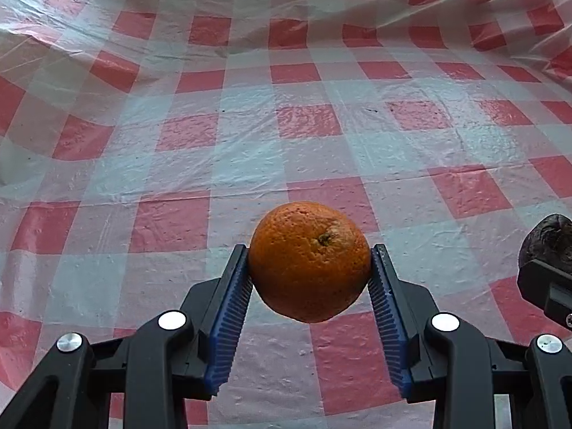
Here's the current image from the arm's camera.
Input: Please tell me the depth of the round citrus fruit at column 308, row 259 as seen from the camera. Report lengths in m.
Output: 0.102 metres, roughly.
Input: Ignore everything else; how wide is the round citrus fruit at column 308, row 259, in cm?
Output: Approximately 3.9 centimetres.
